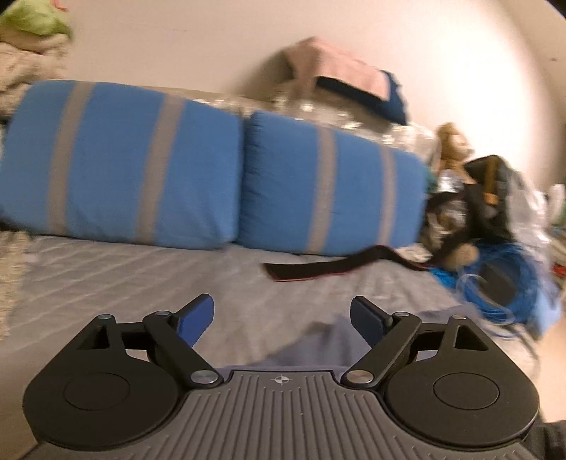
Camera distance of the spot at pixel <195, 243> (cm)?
54.2
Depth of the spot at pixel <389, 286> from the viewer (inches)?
23.5
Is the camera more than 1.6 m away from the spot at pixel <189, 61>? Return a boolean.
False
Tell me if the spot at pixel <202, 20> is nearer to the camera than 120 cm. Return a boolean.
True
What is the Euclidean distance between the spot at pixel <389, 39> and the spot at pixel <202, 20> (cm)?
72.0
